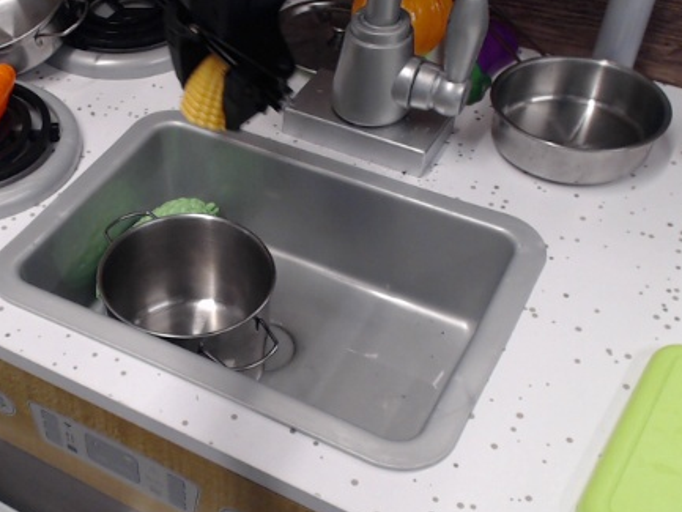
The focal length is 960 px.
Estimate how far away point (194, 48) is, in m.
0.528
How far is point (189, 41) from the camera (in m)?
0.520
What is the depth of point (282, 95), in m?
0.485
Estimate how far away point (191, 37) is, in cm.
51.8
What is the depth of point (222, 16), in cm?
46.2
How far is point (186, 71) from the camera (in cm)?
54.1
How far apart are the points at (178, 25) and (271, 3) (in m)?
0.055
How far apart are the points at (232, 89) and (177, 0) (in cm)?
5.7
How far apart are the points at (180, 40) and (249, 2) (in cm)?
6.0
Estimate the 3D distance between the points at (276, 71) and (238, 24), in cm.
3.0
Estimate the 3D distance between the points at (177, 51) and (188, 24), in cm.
2.0
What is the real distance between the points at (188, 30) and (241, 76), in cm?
4.6
